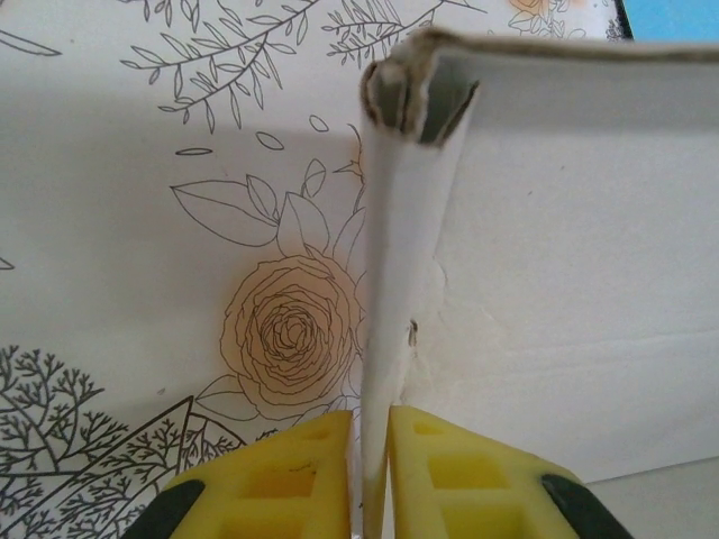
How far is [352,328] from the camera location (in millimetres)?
122

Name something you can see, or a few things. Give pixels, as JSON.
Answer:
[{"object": "box", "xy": [562, 225]}]

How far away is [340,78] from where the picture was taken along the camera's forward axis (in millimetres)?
120

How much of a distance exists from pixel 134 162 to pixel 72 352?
0.039 m

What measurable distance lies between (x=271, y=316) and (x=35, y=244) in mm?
49

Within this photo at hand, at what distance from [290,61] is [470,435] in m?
0.097

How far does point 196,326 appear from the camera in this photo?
0.096 meters

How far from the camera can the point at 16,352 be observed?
0.253 ft

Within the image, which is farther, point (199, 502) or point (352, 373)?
point (352, 373)

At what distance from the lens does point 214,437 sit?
0.099 metres

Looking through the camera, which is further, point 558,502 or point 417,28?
point 417,28

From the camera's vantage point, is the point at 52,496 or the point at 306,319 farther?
the point at 306,319

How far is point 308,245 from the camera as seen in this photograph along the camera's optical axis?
114mm

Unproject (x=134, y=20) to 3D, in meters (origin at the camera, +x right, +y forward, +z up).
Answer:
(-0.047, 0.089, 0.051)

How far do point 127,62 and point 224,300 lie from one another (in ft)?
0.175

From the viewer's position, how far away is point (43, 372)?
8.0cm

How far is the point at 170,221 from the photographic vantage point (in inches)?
3.67

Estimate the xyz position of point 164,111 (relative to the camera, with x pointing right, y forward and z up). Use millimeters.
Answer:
(-42, 93, 34)
